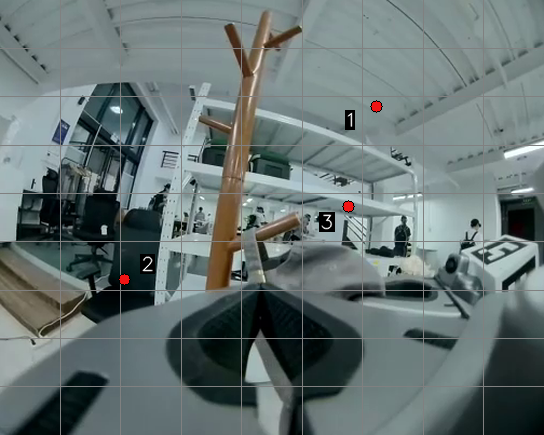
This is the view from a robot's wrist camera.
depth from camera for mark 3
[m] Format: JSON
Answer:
{"answer_m": 1.26}
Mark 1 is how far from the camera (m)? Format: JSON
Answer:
{"answer_m": 1.67}
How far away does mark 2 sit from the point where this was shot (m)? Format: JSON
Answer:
{"answer_m": 0.99}
